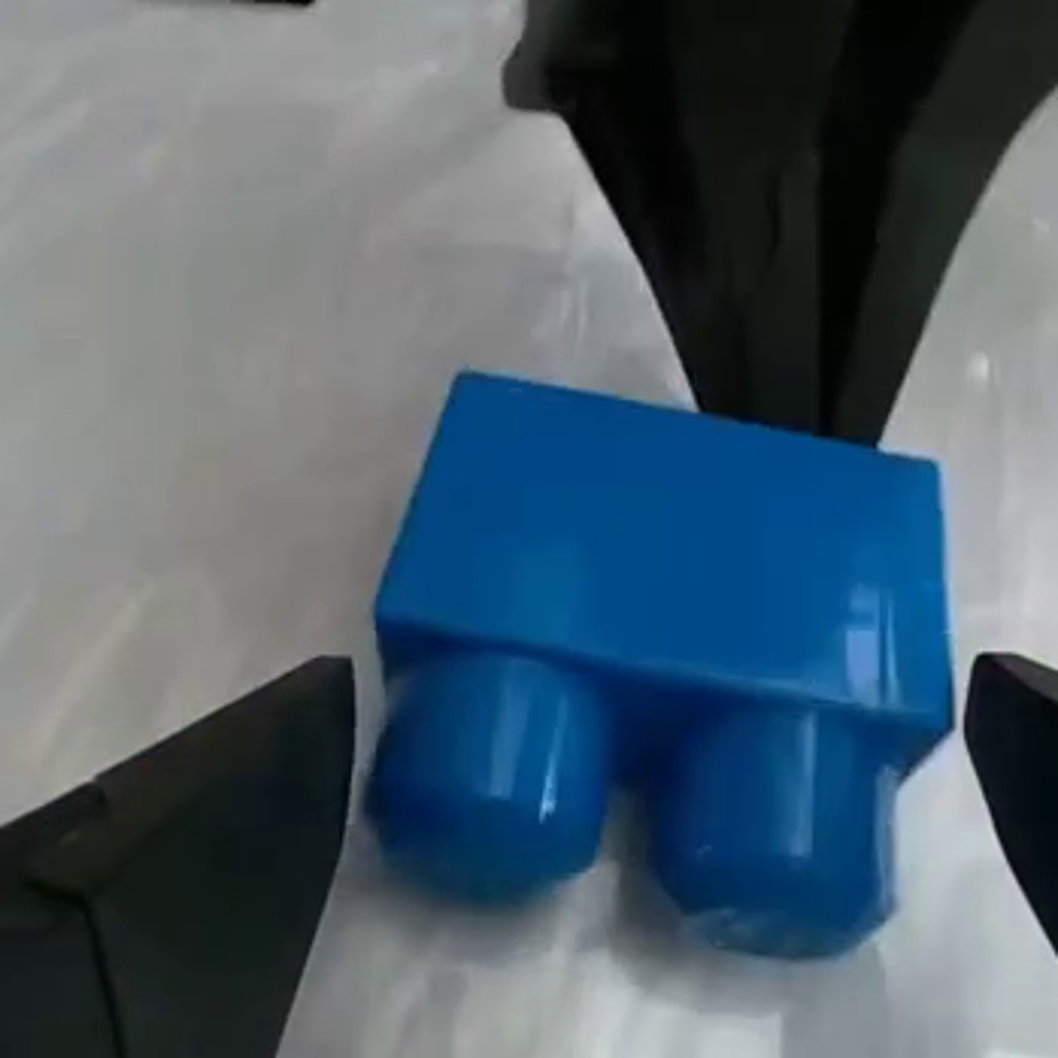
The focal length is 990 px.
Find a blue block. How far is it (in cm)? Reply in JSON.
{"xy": [662, 604], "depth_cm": 10.2}
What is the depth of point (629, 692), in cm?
10.0
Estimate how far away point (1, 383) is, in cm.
16.1
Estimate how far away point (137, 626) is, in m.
0.137
